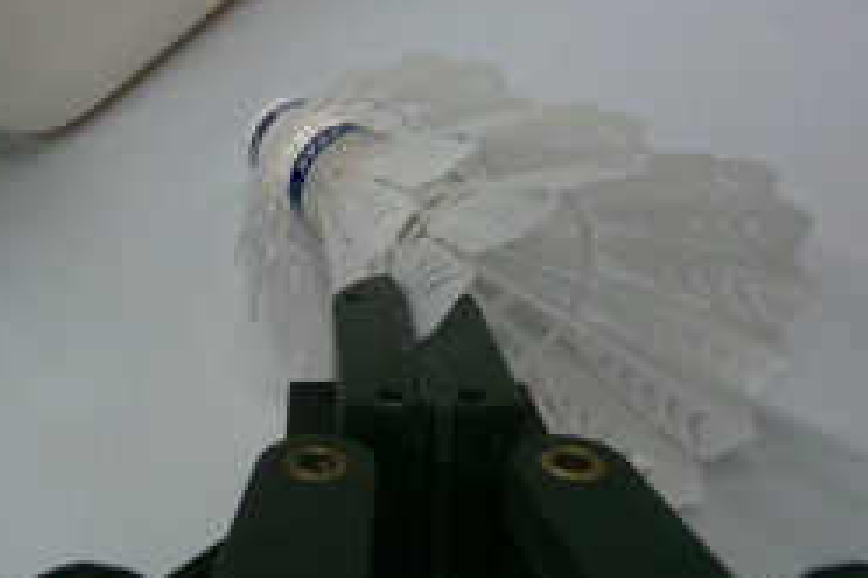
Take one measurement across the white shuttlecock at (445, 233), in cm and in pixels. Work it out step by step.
Physical size ≈ 11.3 cm
Endpoints: (253, 162), (788, 360)
Size in the image = √((788 - 253)² + (360 - 162)²) = 570 px
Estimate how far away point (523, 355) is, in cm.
12.3
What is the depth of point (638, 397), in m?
0.109
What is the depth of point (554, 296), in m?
0.126
